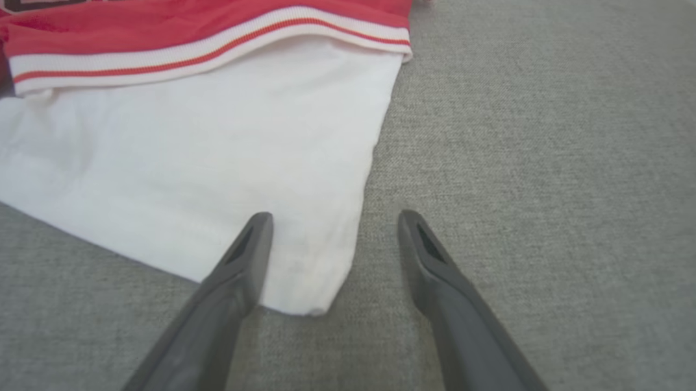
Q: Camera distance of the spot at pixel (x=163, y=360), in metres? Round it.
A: 0.06m
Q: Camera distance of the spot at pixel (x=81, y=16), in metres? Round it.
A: 0.14m
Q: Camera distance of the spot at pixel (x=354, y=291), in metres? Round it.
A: 0.10m
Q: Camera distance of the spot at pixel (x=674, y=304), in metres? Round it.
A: 0.09m
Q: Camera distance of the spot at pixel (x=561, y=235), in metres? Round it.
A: 0.10m
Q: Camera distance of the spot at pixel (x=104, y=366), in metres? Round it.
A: 0.08m
